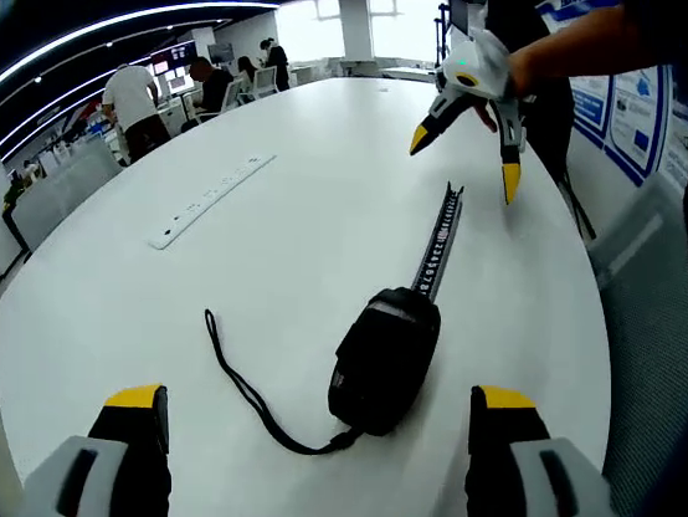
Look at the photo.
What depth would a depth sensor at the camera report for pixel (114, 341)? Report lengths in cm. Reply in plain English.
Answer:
Roughly 20.0 cm from the viewpoint.
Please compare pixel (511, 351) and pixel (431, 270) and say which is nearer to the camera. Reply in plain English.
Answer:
The nearer one is pixel (511, 351).
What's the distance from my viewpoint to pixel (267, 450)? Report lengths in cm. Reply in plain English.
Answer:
Its depth is about 14.4 cm.
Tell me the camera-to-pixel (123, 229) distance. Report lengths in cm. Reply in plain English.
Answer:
About 36.2 cm from the camera.
